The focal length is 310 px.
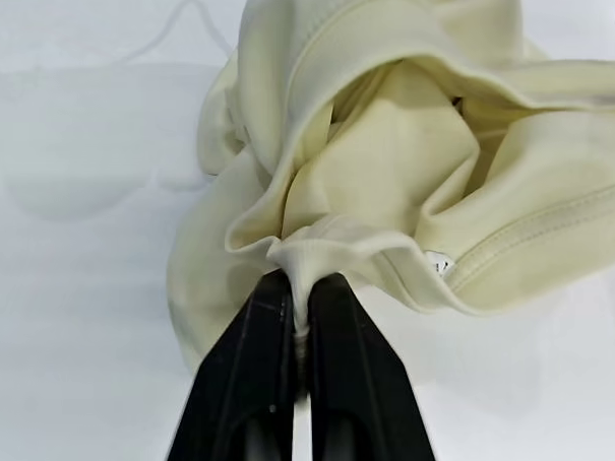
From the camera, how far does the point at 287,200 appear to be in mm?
105

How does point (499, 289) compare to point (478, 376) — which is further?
point (478, 376)

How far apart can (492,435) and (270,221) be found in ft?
0.437

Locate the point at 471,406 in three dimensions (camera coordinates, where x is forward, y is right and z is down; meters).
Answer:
(0.132, 0.073, 0.078)

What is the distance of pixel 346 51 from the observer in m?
0.088

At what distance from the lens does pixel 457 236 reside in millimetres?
97

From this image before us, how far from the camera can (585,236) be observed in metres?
0.096

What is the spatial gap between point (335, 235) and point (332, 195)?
1.7 cm

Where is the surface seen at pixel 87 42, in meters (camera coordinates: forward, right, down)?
(0.186, -0.128, -0.110)

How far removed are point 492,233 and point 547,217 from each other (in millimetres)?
17

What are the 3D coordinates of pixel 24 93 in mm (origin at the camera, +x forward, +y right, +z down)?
(172, -156, -75)

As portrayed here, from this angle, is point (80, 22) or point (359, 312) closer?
point (359, 312)

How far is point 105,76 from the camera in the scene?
0.587ft

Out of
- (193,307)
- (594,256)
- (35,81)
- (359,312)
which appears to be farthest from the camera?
(35,81)

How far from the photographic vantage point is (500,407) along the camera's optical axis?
0.436ft

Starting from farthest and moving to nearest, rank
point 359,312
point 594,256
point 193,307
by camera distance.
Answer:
point 193,307 → point 594,256 → point 359,312

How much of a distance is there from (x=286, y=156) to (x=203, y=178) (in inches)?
2.97

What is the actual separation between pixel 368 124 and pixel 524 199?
53mm

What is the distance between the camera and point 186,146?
0.167 metres

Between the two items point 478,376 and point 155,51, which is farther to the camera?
point 155,51

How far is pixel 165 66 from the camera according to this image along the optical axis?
0.183 meters

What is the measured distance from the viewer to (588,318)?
5.86 inches

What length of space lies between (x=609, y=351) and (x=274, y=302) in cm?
17.5
